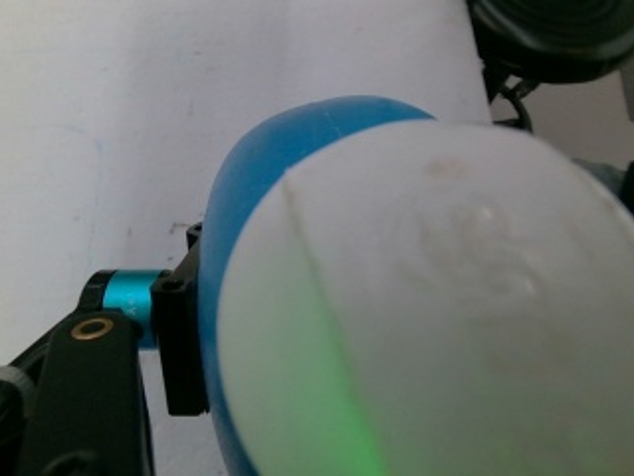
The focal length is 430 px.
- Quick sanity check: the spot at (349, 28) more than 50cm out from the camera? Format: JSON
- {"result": false}
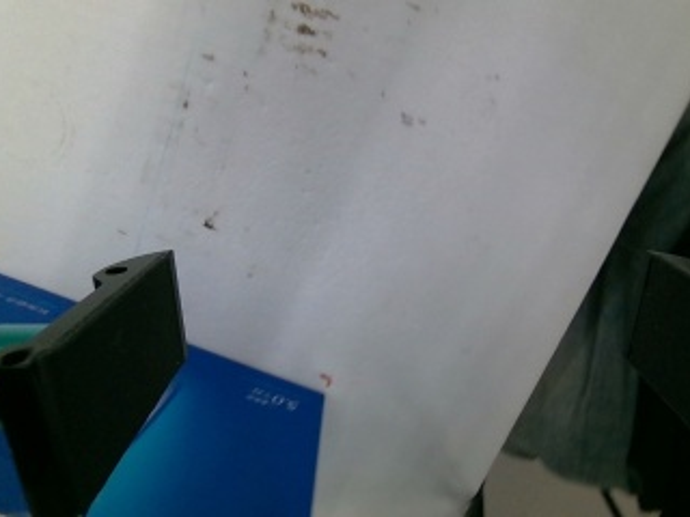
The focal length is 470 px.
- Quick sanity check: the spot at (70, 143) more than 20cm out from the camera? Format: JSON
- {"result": true}
